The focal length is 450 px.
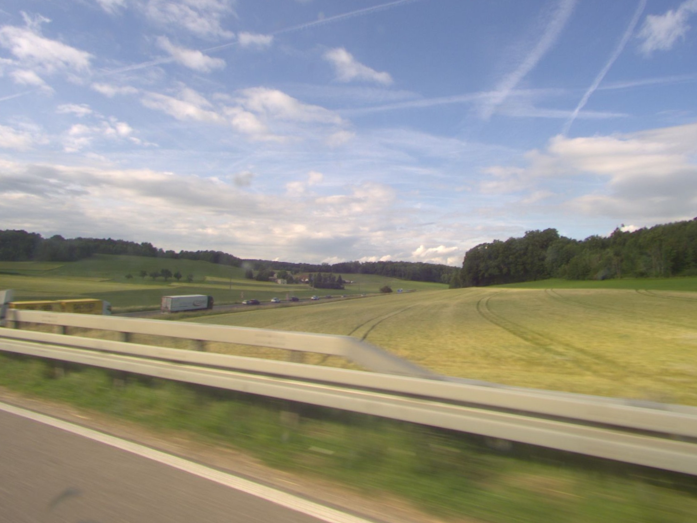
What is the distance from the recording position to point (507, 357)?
27.3m

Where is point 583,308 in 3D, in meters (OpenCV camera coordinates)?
(34.19, 6.60, 65.38)

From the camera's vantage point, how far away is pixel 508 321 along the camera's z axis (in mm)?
51258

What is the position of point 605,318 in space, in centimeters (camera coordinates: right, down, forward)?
(2841, 608, 4965)

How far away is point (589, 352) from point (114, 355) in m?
29.1

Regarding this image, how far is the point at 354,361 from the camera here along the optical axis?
29.0 meters

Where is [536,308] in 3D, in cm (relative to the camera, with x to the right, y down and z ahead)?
(2948, 713, 7042)

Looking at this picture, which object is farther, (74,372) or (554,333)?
(554,333)

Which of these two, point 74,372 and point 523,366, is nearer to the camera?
point 74,372

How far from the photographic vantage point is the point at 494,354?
28857mm

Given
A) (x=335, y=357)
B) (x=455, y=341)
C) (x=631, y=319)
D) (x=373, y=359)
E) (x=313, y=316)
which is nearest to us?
(x=373, y=359)

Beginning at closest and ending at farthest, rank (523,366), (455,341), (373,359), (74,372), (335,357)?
(74,372), (523,366), (373,359), (335,357), (455,341)

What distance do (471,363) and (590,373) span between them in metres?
6.13

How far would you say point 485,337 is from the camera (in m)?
37.2

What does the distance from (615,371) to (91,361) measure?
2355 centimetres

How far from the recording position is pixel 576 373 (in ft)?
71.1

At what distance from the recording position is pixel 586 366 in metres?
23.7

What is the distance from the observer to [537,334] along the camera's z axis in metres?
38.2

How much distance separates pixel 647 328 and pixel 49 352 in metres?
44.9

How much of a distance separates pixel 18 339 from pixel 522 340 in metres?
33.8

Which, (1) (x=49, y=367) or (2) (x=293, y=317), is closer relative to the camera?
(1) (x=49, y=367)

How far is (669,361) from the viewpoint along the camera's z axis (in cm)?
2359

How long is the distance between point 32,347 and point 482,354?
2723 centimetres
